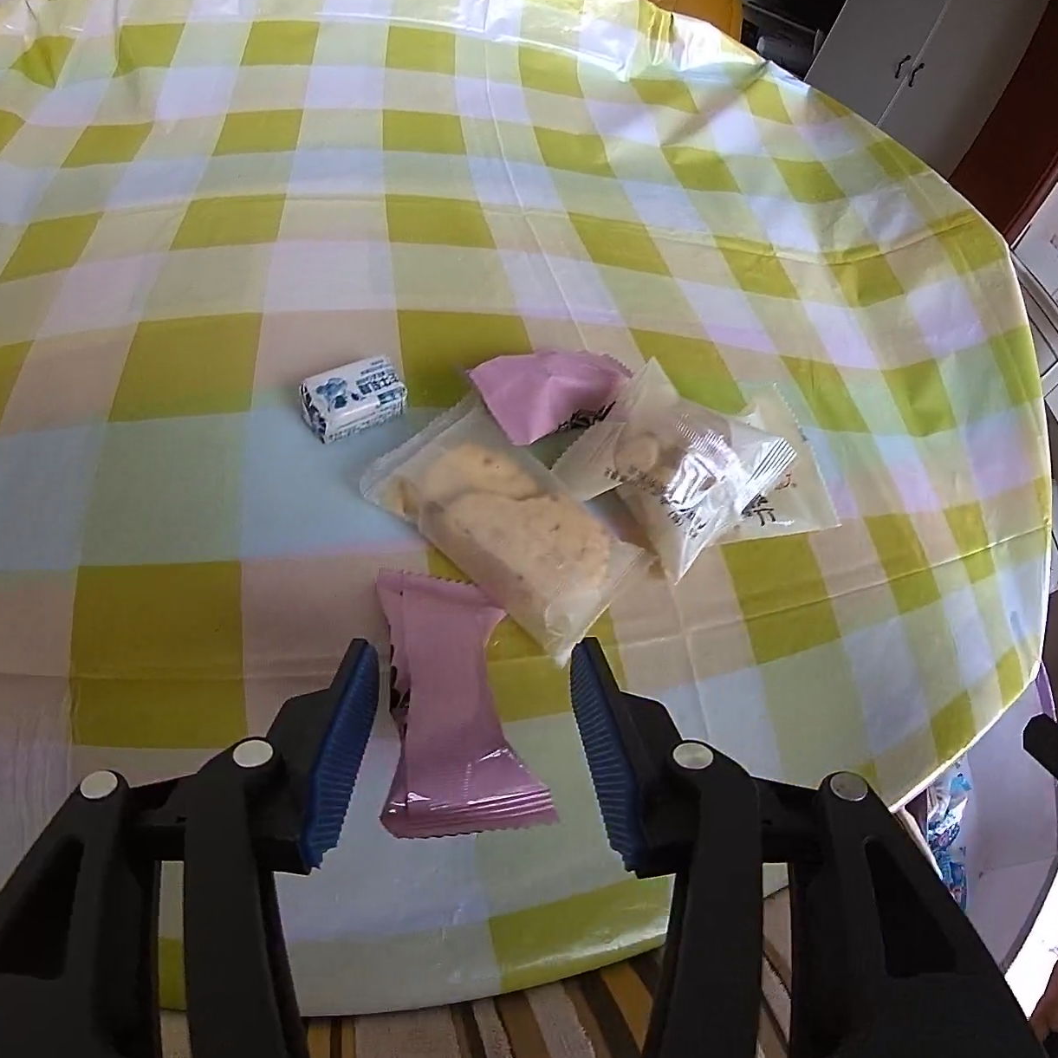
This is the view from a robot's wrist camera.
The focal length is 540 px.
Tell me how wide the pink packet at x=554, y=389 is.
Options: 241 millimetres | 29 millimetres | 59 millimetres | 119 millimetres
29 millimetres

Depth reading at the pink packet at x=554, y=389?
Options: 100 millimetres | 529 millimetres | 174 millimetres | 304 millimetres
174 millimetres

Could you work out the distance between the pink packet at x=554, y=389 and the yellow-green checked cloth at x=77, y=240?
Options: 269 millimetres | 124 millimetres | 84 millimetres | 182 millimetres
269 millimetres

